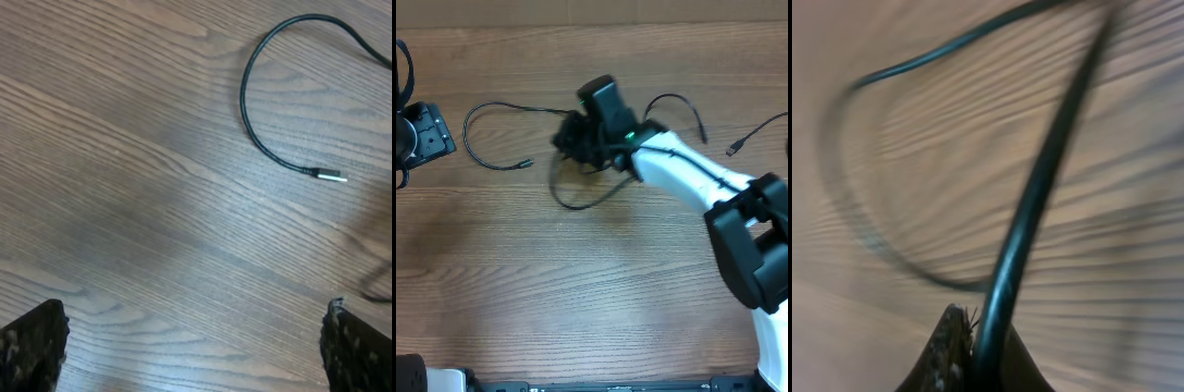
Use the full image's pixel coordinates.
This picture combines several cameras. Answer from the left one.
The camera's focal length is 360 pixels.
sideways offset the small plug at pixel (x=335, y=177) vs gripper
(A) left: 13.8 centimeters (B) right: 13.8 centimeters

(B) right: 13.8 centimeters

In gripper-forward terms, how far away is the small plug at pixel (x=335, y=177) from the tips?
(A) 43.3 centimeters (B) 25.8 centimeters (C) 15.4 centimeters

(B) 25.8 centimeters

